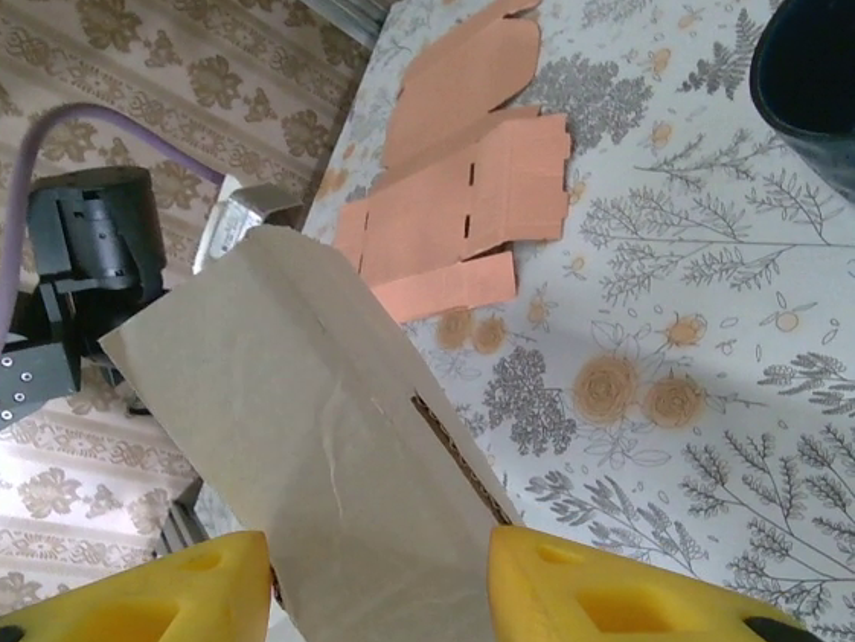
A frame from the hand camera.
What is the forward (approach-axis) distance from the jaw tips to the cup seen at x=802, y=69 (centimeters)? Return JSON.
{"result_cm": 19.1}
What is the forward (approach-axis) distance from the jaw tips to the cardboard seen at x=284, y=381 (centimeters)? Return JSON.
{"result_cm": 1.6}
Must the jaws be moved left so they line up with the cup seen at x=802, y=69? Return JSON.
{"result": false}
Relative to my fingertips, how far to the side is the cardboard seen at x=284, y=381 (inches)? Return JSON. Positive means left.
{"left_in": 0.6}
